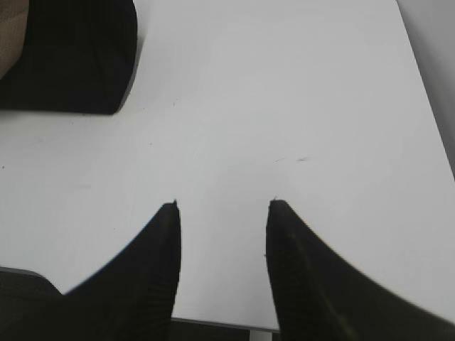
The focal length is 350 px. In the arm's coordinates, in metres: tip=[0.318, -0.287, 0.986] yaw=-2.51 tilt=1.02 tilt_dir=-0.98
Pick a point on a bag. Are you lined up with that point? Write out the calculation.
Bag: at (72, 57)
Where the gripper would land if lowered straight down: (206, 324)
Gap right in the image ~ -0.139 m
Gap up in the image ~ 0.234 m
Image right, in the arm's axes = (cos(yaw), sin(yaw)) = (cos(-2.51), sin(-2.51)) = (-0.807, -0.590)
Image up, in the arm's axes = (-sin(yaw), cos(yaw)) = (0.590, -0.807)
Move = gap right * image right + gap up * image up = -0.139 * (-0.807, -0.590) + 0.234 * (0.590, -0.807) = (0.250, -0.107) m
New position = tip + move = (0.318, -0.287) + (0.250, -0.107) = (0.568, -0.394) m
Distance to move = sqrt(0.250**2 + (-0.107)**2) = 0.272 m
Lined up (within 0.02 m)? 0.272 >= 0.02, so no
